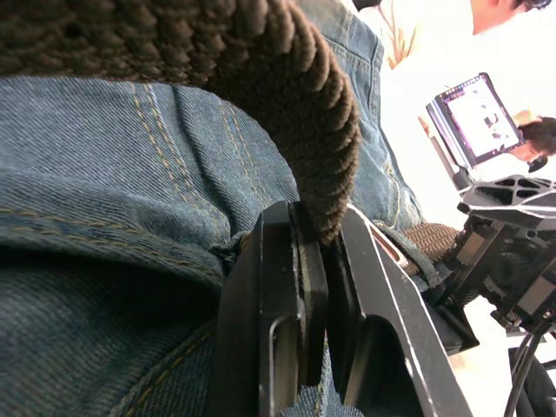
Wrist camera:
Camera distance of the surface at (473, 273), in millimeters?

About 189 millimeters.

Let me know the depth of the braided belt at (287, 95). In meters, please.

Depth: 0.061 meters.

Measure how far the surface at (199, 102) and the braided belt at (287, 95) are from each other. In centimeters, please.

It comes to 8.6 centimeters.

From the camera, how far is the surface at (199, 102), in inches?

About 5.4 inches.

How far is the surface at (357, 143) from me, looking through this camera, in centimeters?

6.3 centimeters.

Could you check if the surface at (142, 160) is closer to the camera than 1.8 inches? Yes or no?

no

